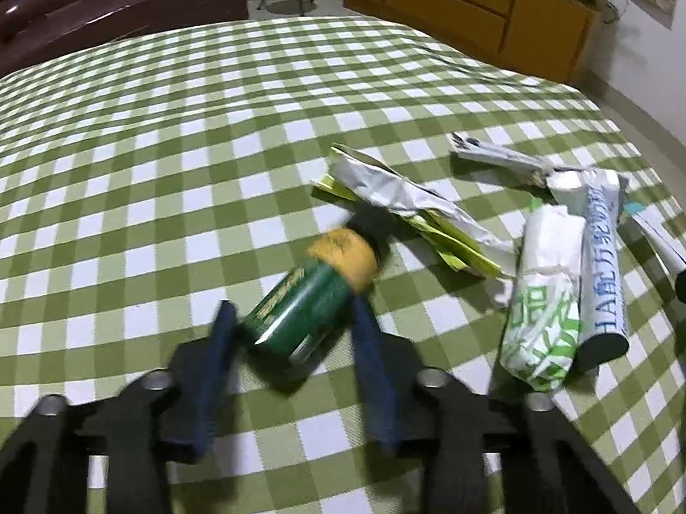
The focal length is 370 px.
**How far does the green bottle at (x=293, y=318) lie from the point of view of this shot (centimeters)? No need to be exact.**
Around 10cm.

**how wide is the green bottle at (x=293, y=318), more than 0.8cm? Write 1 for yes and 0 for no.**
1

